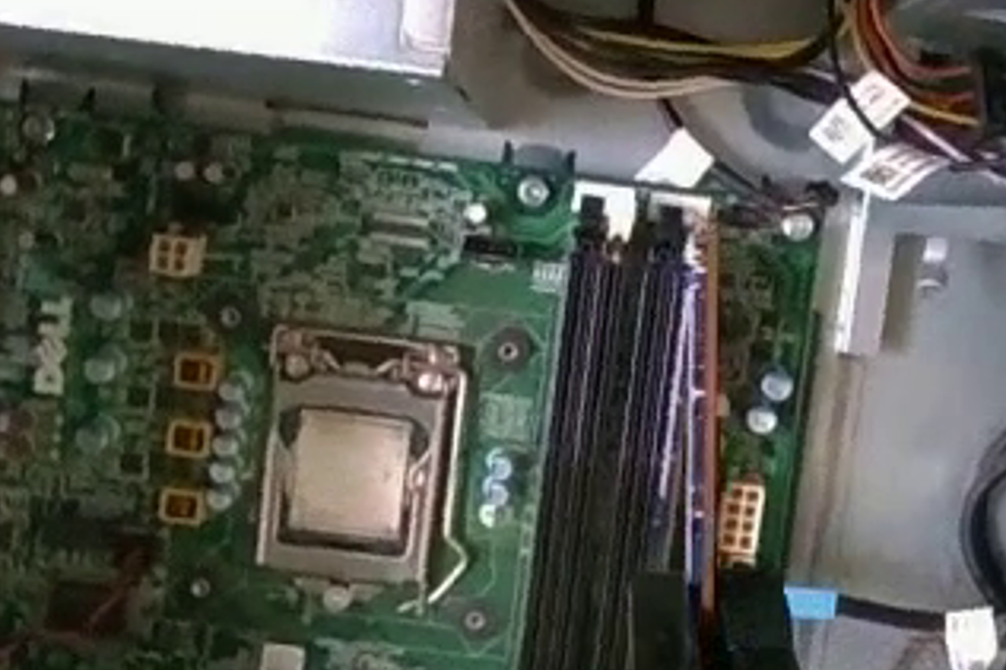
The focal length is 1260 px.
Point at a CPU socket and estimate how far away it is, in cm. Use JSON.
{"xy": [363, 408], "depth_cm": 33.7}
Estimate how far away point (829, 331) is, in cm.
35.6
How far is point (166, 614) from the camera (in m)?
0.34
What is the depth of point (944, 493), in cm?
36.7
